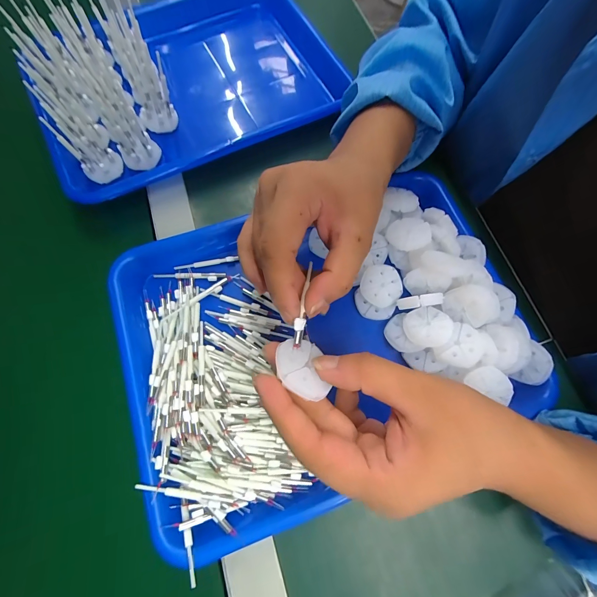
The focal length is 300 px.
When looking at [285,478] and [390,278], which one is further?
[390,278]

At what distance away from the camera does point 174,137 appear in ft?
1.13

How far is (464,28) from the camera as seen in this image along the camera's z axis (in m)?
0.26

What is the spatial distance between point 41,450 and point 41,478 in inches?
2.15

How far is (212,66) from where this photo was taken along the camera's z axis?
1.228ft

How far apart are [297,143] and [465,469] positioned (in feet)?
1.13

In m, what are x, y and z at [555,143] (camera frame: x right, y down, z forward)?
(0.191, -0.116, 0.222)

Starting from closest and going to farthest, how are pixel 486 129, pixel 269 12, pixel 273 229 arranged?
1. pixel 273 229
2. pixel 486 129
3. pixel 269 12

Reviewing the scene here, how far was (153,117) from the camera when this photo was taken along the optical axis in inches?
12.77

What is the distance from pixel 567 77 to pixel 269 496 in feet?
1.12

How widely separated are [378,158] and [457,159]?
6.52 inches

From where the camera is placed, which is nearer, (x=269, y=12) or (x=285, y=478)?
(x=285, y=478)

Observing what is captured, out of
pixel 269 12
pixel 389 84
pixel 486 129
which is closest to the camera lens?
pixel 389 84

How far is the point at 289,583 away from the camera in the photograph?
215mm

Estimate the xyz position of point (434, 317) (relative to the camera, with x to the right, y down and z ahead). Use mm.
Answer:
(116, 17, 254)

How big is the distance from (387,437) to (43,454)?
0.79 m

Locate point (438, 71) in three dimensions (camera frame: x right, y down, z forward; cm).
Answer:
(12.4, -20.0, 26.2)

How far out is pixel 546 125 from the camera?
211mm

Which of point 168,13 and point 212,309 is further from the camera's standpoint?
point 168,13

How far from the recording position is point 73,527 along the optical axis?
1.918 ft

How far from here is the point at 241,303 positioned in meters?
0.28

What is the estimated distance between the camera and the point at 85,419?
687 millimetres
